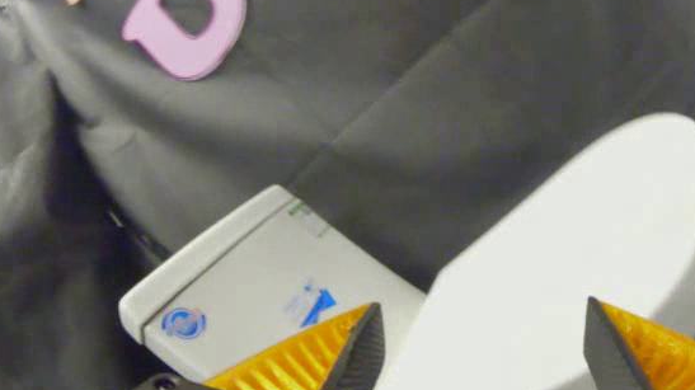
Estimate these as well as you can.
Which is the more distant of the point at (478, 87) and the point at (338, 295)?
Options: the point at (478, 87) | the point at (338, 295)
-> the point at (478, 87)
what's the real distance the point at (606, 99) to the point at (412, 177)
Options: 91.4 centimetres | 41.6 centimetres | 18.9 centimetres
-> 41.6 centimetres
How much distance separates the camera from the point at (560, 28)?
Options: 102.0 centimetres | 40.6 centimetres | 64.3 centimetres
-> 64.3 centimetres
